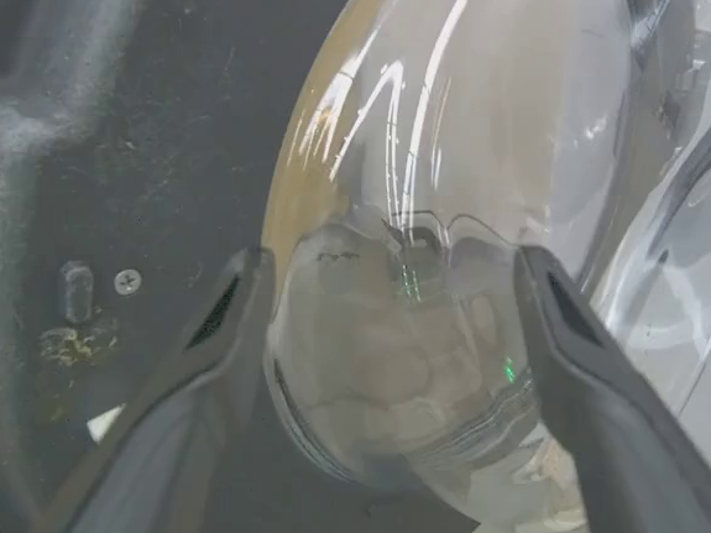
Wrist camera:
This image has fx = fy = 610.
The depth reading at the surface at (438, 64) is 20 centimeters.
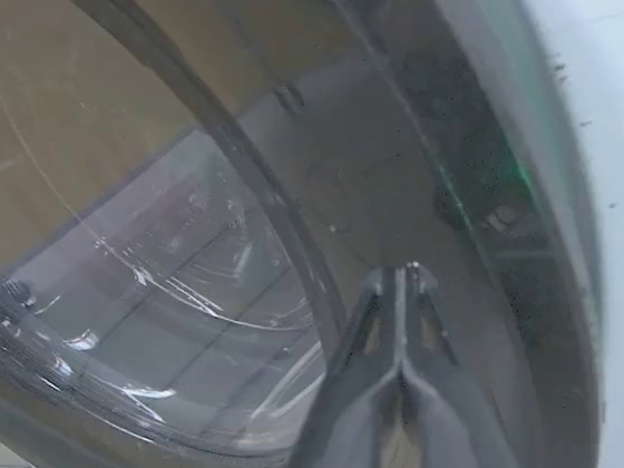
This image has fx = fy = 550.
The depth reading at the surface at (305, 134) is 12 centimeters.
